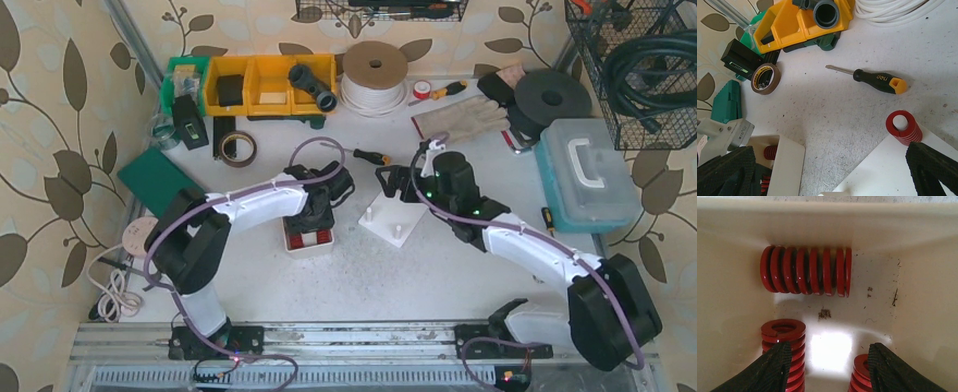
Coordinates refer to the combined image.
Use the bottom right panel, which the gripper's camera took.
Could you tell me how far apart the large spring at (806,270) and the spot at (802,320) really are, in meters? 0.049 meters
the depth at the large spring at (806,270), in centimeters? 9.2 centimeters
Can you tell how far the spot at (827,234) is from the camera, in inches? 2.9 inches
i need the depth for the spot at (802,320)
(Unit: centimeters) 12.6 centimeters
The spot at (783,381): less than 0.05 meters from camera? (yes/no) No
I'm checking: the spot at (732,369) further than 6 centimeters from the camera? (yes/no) Yes
